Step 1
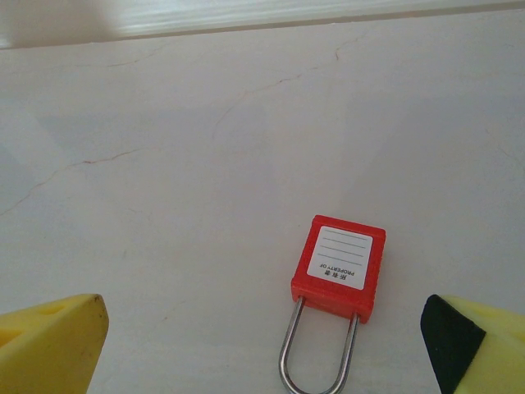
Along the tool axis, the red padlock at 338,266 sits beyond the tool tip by 58 mm.
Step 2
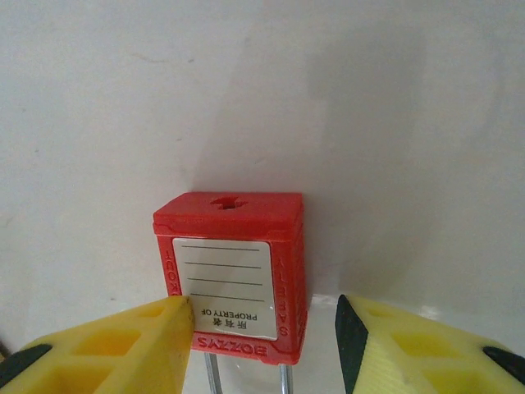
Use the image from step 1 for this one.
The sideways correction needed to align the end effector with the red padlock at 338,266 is 36 mm right.
